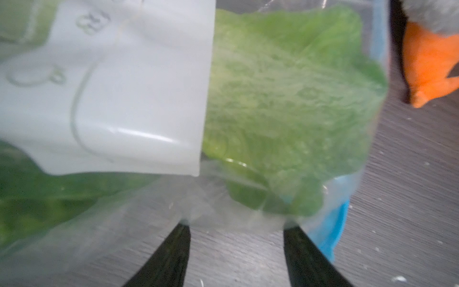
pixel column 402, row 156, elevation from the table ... 0.0 centimetres
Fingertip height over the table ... 6.3 centimetres
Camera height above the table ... 16.1 centimetres
